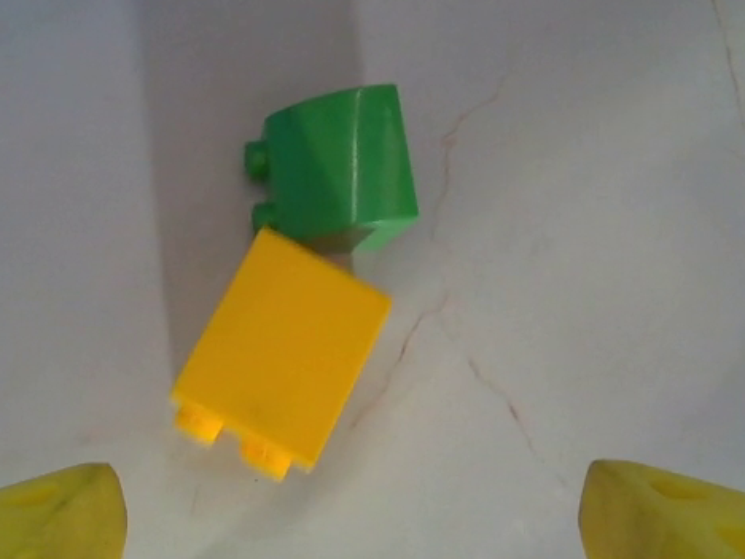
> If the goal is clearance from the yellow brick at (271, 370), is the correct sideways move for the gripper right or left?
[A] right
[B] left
[A] right
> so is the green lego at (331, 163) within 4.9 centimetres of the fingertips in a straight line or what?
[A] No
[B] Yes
[A] No
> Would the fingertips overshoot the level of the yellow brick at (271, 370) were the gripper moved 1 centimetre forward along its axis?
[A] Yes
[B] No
[B] No
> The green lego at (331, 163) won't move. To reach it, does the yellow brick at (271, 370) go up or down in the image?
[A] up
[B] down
[A] up
